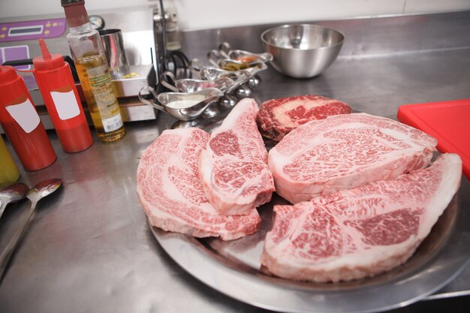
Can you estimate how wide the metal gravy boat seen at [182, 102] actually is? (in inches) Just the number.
2

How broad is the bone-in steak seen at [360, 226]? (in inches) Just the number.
4

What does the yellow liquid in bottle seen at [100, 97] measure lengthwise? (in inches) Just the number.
6

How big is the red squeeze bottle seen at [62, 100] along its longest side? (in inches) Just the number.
8

